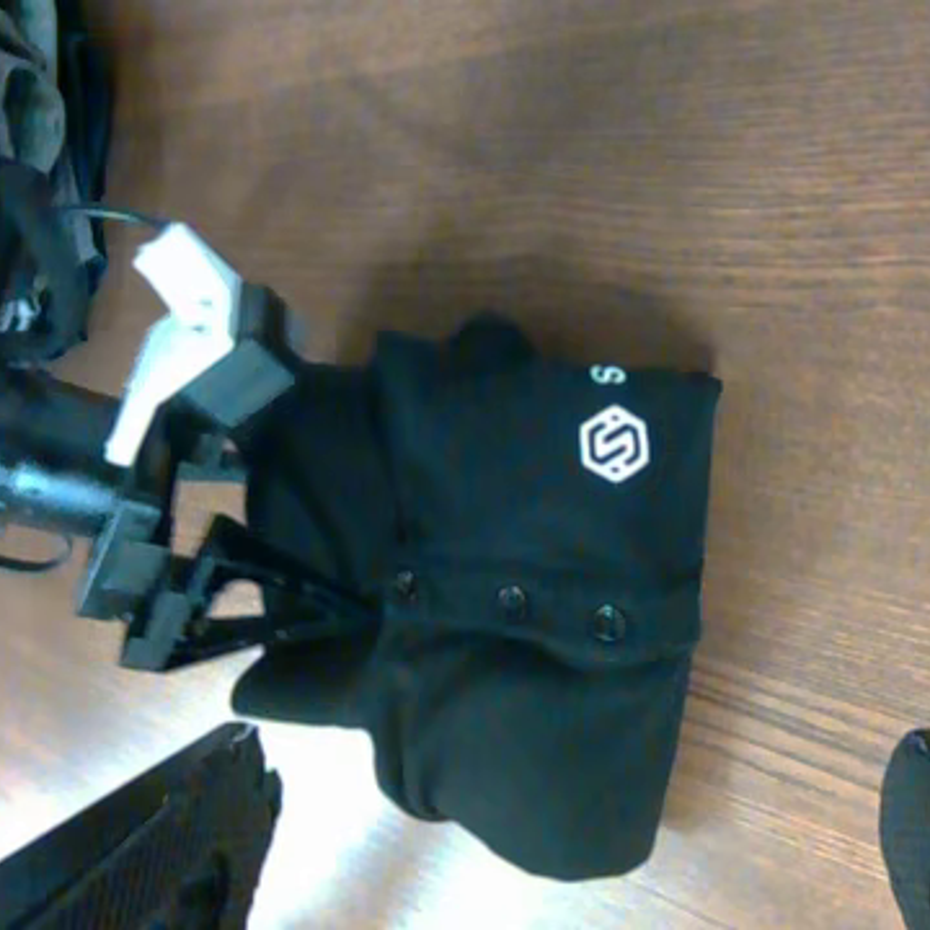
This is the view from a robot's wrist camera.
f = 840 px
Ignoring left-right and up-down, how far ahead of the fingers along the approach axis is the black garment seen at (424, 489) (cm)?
20.8 centimeters.

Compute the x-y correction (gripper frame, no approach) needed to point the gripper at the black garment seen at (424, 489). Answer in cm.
5.8 centimeters left / 6.8 centimeters down.

